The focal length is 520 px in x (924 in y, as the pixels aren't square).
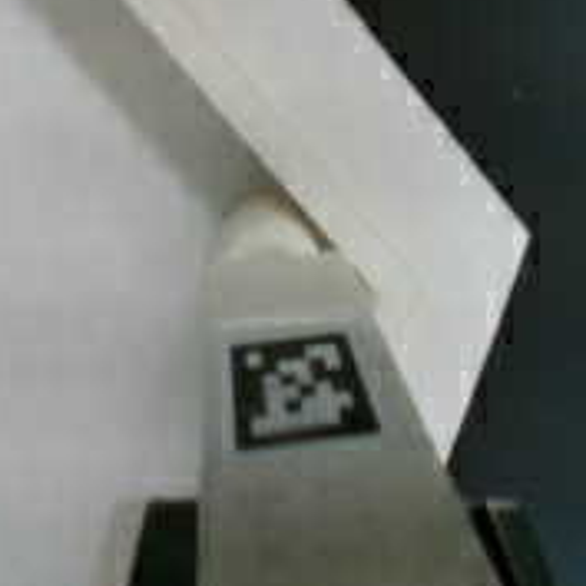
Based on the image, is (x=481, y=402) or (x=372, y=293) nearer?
(x=372, y=293)

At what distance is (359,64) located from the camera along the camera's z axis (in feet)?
0.39

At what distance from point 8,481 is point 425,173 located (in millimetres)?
122

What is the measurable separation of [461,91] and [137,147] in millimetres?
92

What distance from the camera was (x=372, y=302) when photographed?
0.412 feet

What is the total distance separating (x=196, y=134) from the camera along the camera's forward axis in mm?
141

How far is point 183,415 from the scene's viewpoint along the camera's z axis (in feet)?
0.49

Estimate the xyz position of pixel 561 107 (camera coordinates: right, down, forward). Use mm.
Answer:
(79, -31, 156)

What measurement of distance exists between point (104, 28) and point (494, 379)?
0.416 feet

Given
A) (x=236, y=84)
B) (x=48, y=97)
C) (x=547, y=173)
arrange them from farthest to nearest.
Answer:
(x=547, y=173)
(x=48, y=97)
(x=236, y=84)

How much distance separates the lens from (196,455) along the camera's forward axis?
15.2 centimetres

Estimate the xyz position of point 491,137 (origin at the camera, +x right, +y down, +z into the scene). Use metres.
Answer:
(0.058, -0.026, 0.154)

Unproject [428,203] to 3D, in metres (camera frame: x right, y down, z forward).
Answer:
(0.032, -0.012, 0.124)

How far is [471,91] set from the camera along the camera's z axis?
15.1cm

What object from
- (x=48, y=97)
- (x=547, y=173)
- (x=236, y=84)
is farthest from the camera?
(x=547, y=173)

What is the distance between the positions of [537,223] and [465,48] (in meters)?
0.04

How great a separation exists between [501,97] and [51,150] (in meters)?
0.13

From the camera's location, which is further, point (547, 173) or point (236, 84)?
point (547, 173)

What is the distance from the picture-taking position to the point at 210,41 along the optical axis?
0.11 m

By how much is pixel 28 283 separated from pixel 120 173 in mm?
30

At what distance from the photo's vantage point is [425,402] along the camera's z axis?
130 mm

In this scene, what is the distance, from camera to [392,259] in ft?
0.41
